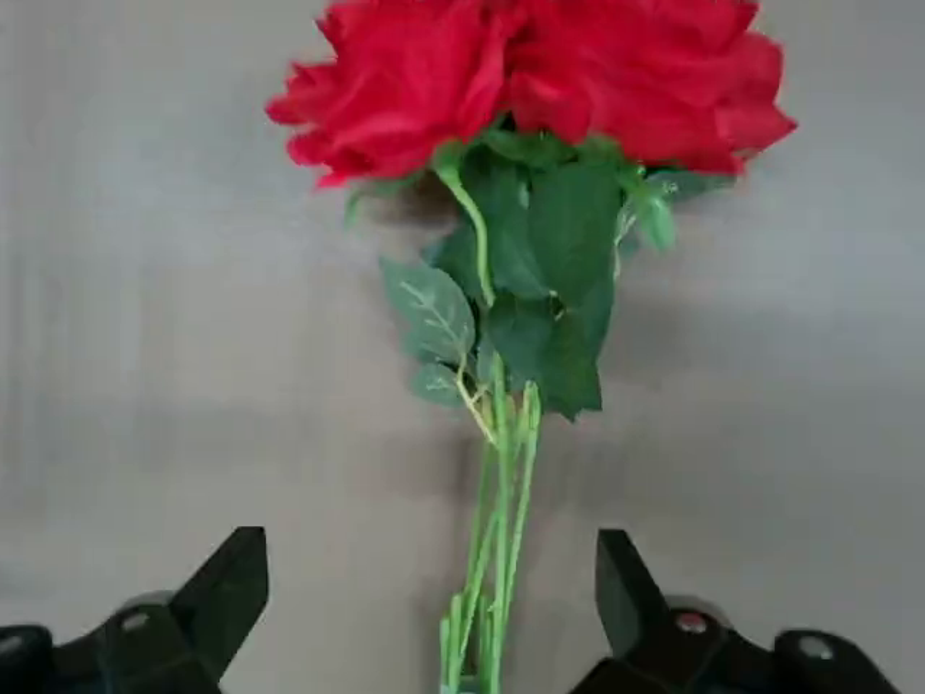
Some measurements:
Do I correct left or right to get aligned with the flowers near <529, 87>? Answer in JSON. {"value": "right"}
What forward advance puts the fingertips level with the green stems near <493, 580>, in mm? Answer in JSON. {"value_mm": 140}
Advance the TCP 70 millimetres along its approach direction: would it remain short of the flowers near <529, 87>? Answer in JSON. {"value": false}
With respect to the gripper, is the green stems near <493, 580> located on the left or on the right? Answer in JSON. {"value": "right"}
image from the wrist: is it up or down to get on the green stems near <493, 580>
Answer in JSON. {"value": "down"}
